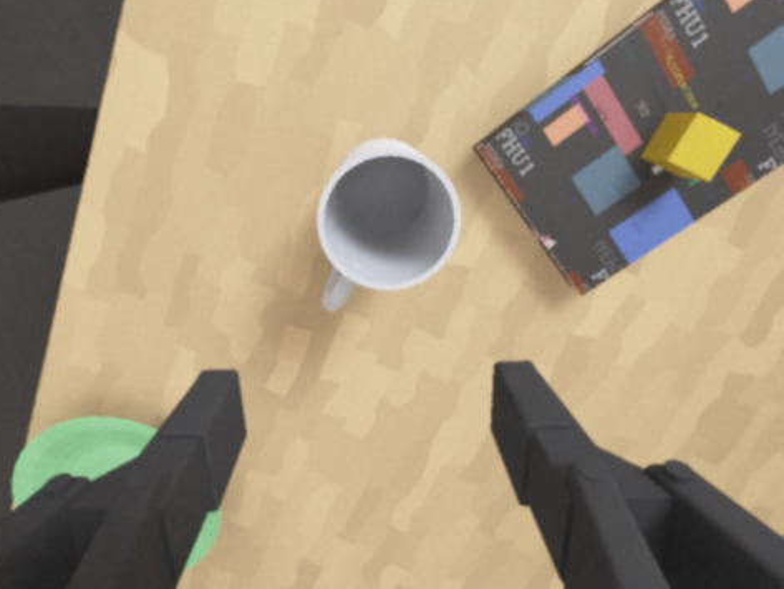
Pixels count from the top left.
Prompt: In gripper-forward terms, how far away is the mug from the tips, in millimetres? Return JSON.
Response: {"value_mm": 216}

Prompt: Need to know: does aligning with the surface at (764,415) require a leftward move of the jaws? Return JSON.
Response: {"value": false}

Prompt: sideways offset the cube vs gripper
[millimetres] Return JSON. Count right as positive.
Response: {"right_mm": 184}

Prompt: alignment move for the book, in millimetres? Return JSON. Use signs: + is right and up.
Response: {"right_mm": 158, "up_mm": 79}

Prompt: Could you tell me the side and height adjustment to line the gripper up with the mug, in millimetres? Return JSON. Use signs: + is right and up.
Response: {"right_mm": 12, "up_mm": 4}

